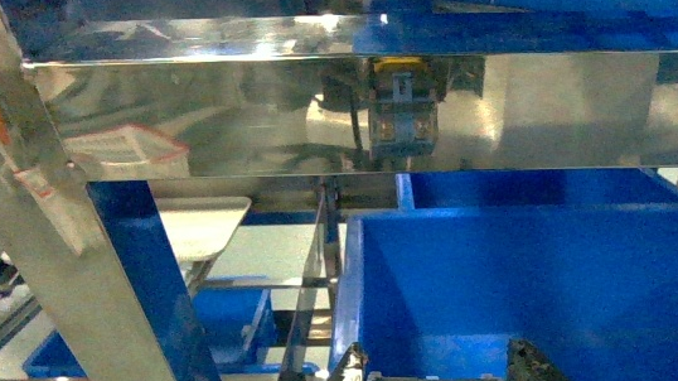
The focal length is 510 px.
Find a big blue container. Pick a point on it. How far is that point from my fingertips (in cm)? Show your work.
Where the fingertips would meet: at (435, 358), depth ≈ 10.0 cm
Big blue container: at (662, 191), depth ≈ 65.6 cm
Ahead = object depth - fingertip depth = 65.6 - 10.0 = 55.6 cm
Right of the fingertips ≈ 34.3 cm
Down from the fingertips ≈ -9.1 cm
Straight-line distance = √(ahead² + right² + down²) = √(55.6² + 34.3² + (-9.1)²) = 66.0 cm
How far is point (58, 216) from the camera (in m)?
0.165
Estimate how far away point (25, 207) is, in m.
0.162
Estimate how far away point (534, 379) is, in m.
0.080
